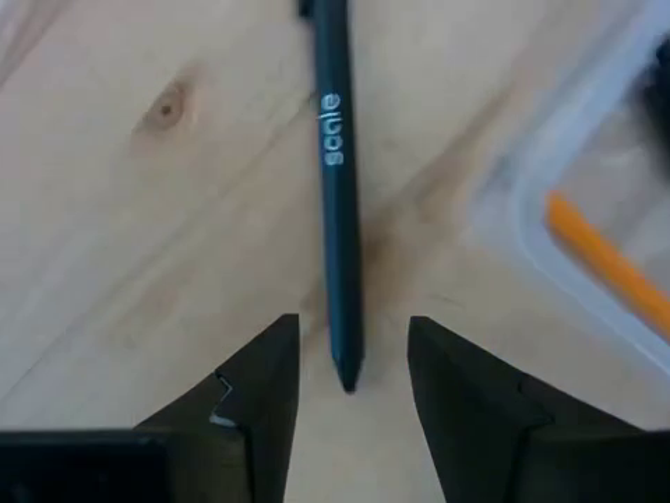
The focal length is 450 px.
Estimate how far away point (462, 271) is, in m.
0.139
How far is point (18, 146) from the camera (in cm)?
12.4
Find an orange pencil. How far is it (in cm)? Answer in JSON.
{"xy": [637, 302], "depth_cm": 14.3}
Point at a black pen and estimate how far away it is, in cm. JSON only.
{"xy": [334, 196], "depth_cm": 12.5}
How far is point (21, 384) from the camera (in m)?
0.130
